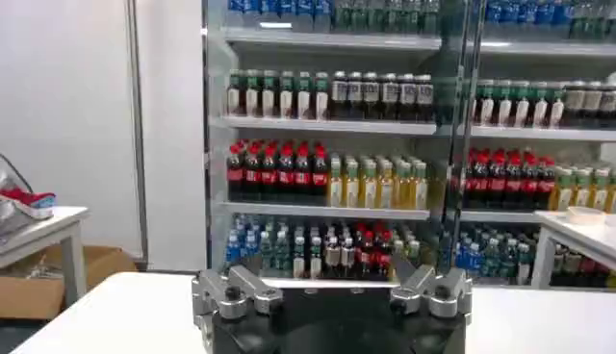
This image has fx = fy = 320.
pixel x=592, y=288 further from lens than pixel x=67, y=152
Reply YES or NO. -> NO
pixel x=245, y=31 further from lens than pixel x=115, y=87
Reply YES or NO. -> NO
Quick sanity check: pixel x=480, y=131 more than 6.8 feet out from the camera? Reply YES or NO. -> NO
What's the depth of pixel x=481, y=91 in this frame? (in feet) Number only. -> 4.3
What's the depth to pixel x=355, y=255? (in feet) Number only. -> 4.6
